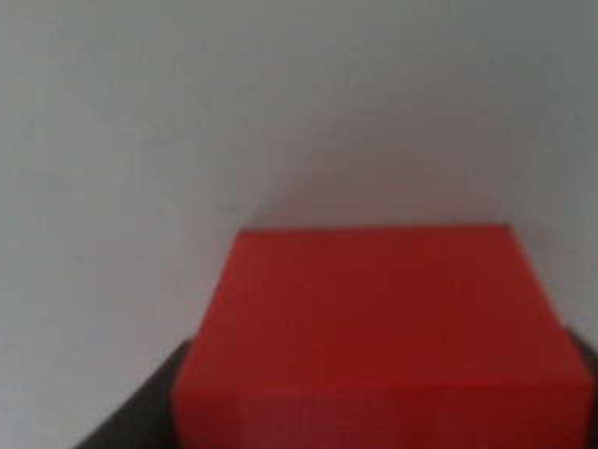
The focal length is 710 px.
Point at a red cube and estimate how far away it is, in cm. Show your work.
Pixel: (385, 377)
Opposite edges: (185, 360), (579, 360)
Apparent span = 579 - 185 = 394 px
Physical span ≈ 5.3 cm
Distance = focal length * physical span / apparent span = 710 * 5.3 / 394 = 9.6 cm
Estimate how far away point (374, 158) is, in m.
0.128
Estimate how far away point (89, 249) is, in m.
0.131
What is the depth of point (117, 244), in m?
0.131
